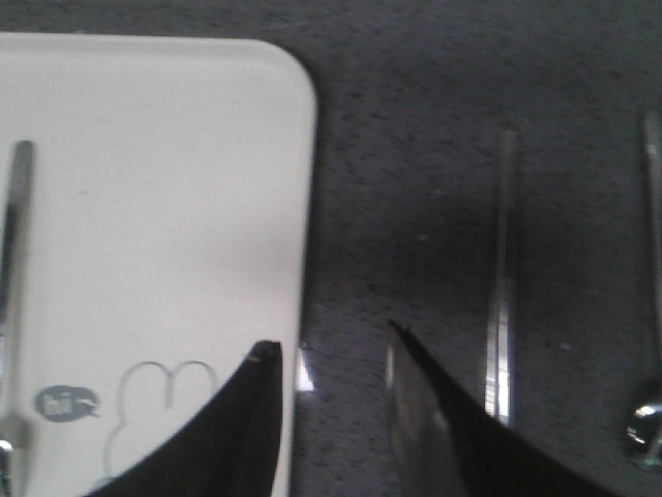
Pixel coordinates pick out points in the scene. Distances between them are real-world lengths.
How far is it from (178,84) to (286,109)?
0.180 feet

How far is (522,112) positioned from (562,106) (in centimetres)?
2.0

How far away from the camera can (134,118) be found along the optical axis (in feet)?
0.839

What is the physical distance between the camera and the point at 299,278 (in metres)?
0.250

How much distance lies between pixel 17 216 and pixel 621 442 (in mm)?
320

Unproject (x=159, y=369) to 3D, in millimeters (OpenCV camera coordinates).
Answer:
(-83, 66, 254)

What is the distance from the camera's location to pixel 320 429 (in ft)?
0.840

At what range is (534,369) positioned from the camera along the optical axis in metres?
0.258

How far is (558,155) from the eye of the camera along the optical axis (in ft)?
0.853

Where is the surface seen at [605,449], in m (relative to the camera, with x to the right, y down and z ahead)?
(0.139, 0.107, 0.257)

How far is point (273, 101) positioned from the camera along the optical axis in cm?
25.6

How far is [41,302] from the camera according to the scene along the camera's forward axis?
254mm

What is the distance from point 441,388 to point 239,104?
202 millimetres

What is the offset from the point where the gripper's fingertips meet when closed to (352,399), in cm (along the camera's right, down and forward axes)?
(0.9, 5.0, 14.0)

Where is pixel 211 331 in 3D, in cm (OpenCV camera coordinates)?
(-5.8, 4.8, 25.5)

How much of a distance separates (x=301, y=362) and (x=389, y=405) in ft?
0.485

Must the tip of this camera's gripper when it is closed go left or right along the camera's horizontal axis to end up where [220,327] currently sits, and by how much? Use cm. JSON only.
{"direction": "left", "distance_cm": 5.6}

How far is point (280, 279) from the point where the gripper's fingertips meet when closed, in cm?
14.2

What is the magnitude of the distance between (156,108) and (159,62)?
2.2 cm

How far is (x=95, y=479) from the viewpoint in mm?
253

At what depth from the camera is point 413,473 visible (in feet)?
0.302

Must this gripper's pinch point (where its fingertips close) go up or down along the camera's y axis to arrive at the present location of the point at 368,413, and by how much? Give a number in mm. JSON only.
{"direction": "down", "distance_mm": 57}
